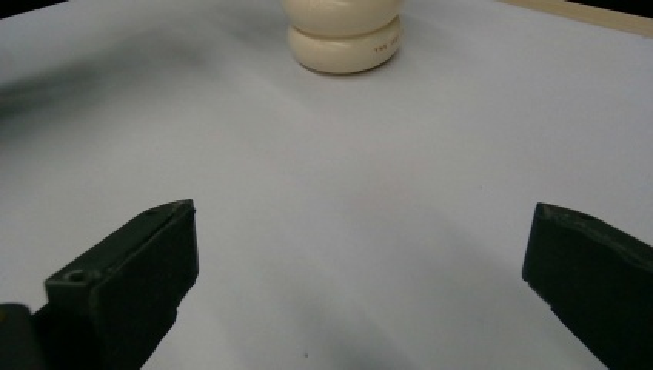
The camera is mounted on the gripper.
Q: What is the distance between the camera and pixel (330,34)? Report lengths in centimeters.
A: Pixel (330,34) sits about 26.0 cm away.
Q: Would pixel (307,30) be more than 12 cm from the camera in this shot?
A: Yep
Q: I want to know how far pixel (140,295) is from the camera. Report lengths in centimeters.
A: It's 6.5 cm away.
Q: Nearer to camera: pixel (322,282), or pixel (160,62)?
A: Pixel (322,282) is closest.
Q: Which is closer to where the photo was taken from, pixel (613,346) or pixel (464,302)?
A: Looks like pixel (613,346).
Q: need distance pixel (307,30) to pixel (160,62)
Report lengths in centimeters.
A: About 17.1 cm, straight-line.
